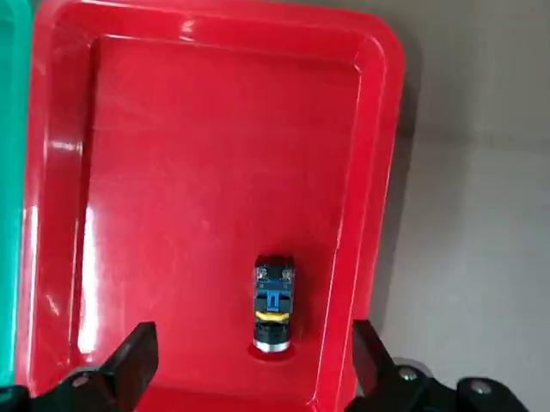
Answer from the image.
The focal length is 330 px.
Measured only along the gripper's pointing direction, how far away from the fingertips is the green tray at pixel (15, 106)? Approx. 10.0 centimeters.
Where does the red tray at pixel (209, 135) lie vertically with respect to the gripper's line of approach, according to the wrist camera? Jog 9.9 centimeters up.
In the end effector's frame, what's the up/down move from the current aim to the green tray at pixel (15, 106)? Approximately 11.8 centimeters up.
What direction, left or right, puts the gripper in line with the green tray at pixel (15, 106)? Should be left.
